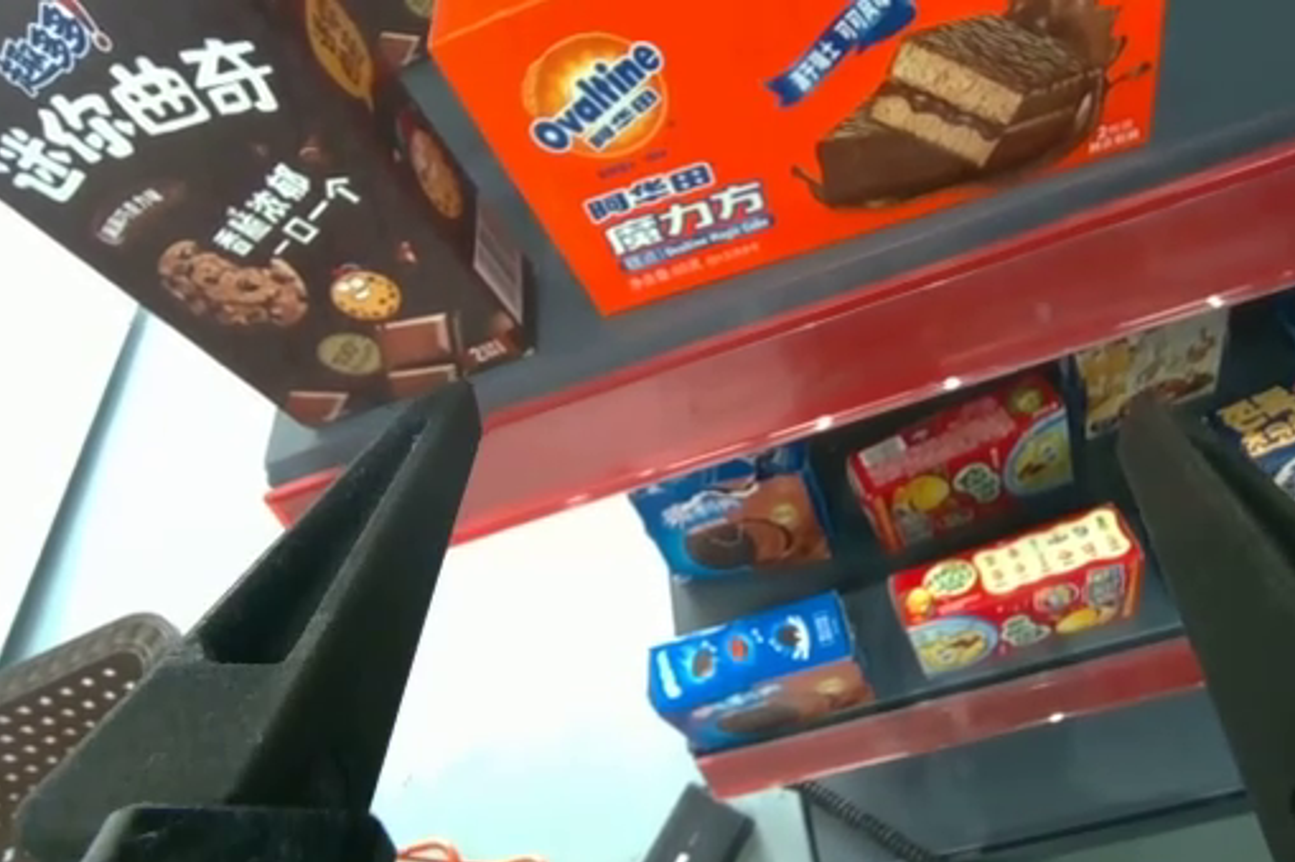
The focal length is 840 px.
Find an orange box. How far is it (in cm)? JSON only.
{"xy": [810, 128], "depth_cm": 20.3}
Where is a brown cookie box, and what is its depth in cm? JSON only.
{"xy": [225, 204], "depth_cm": 19.0}
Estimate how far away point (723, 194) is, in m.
0.215
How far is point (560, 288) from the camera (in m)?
0.251
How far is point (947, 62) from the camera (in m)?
0.193
